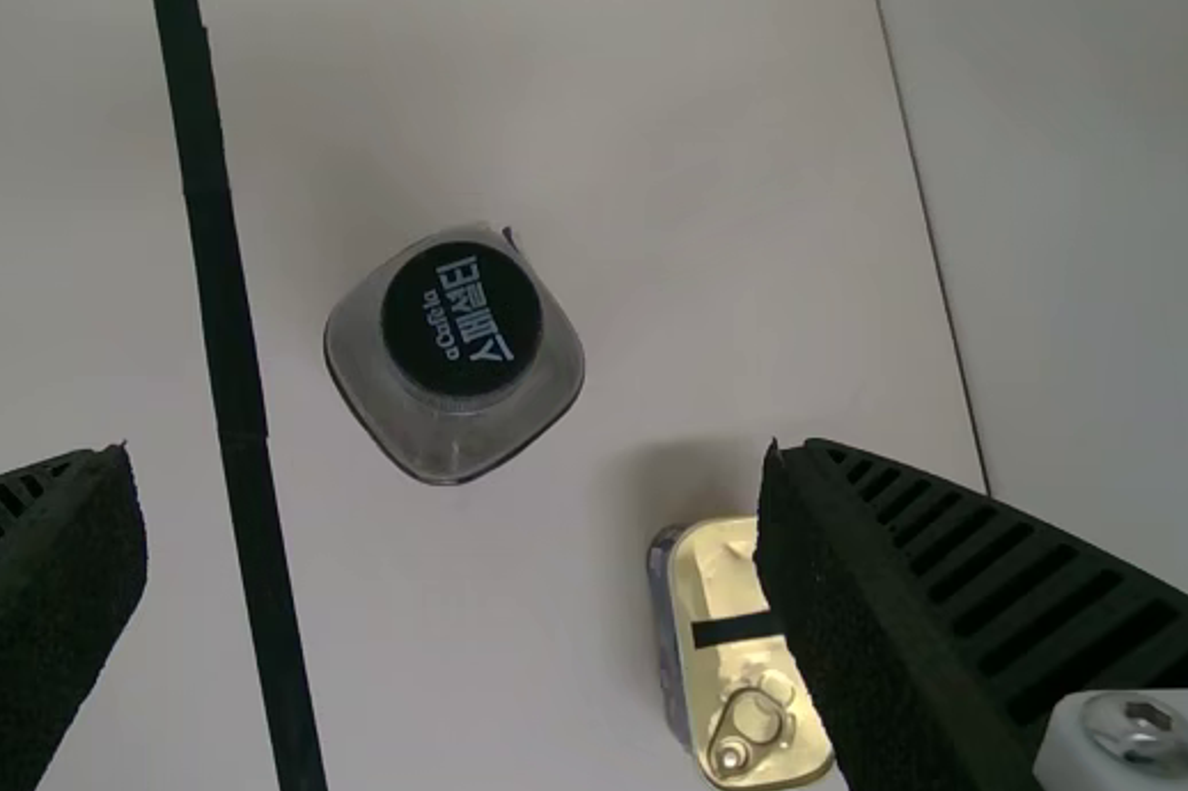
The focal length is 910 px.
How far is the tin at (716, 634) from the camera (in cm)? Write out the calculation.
Physical span ≈ 9.9 cm
Opposite edges: (682, 530), (768, 789)
Apparent span = sqrt((768 - 682)^2 + (789 - 530)^2) = 273 px
Distance from the camera = focal length * physical span / apparent span = 910 * 9.9 / 273 = 33.0 cm
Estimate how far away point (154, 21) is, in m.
0.380
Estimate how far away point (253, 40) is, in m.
0.383
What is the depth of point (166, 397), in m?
0.364
